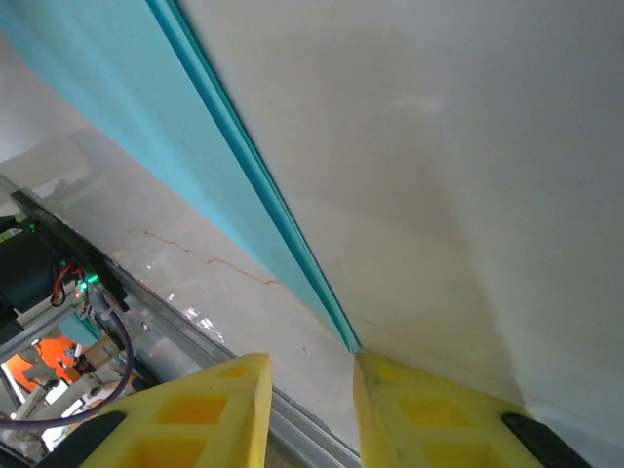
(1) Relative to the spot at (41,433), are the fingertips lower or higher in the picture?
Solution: higher
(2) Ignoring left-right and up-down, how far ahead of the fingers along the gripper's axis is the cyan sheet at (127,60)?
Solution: about 2.2 cm
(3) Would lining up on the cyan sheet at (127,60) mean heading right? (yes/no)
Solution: no
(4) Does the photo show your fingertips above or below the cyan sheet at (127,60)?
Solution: below
